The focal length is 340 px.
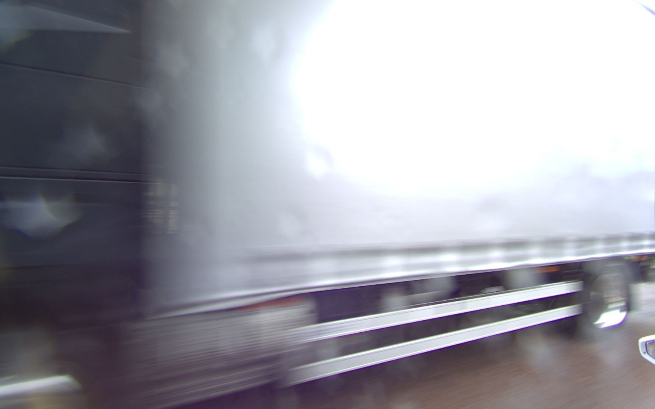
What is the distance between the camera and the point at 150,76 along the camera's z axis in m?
1.71

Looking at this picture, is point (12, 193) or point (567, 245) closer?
point (12, 193)

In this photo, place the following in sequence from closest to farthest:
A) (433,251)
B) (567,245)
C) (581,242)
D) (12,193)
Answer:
1. (12,193)
2. (433,251)
3. (567,245)
4. (581,242)

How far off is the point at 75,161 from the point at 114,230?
1.14ft

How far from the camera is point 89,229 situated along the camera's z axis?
5.27 feet

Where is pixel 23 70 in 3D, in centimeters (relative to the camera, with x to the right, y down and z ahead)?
(-135, -58, 148)

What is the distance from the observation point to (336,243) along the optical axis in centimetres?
220

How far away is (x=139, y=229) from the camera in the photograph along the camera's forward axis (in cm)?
168

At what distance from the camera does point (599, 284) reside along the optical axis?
389 cm

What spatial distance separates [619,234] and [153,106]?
4912 mm

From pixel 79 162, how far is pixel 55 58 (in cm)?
45

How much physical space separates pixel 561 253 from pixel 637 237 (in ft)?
5.71

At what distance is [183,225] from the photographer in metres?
1.80

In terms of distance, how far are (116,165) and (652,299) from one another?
777 cm

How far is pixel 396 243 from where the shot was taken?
241cm

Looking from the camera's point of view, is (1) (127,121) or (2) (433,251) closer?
(1) (127,121)

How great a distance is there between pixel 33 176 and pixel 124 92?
1.78 ft

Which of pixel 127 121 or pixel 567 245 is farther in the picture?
pixel 567 245

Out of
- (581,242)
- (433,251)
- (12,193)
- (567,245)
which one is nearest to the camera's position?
(12,193)

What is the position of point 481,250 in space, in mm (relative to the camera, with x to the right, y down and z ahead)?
(1290, 359, 2868)

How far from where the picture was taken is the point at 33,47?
1.52 meters

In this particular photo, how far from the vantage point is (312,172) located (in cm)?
212

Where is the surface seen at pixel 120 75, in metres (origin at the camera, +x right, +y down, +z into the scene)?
(-1.02, -0.62, 1.64)
